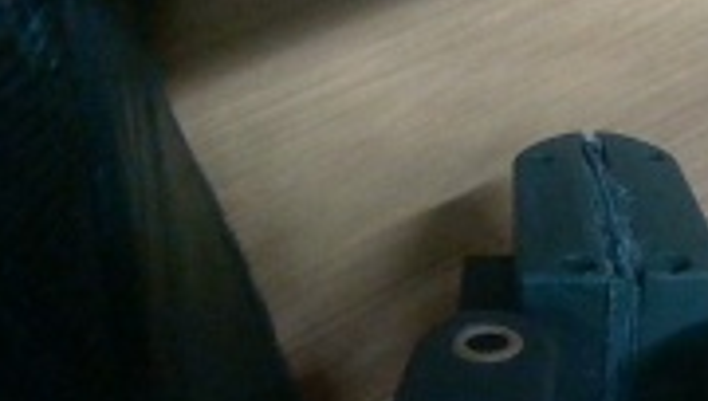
In this picture, how far from the camera is pixel (674, 174)?
(a) 16.2 centimeters
(b) 2.6 centimeters
(c) 8.8 centimeters
(d) 4.7 centimeters
c
Give the depth of pixel (438, 194) relative to the camera.
(a) 12.8 centimeters
(b) 24.3 centimeters
a
Depth reading at pixel (198, 198)?
(a) 71.2 centimeters
(b) 38.6 centimeters
(c) 20.9 centimeters
(d) 11.3 centimeters
d
Checking: how far is pixel (340, 198) from my camera right now?
(a) 51.3 centimeters
(b) 32.5 centimeters
(c) 20.6 centimeters
(d) 13.0 centimeters
d
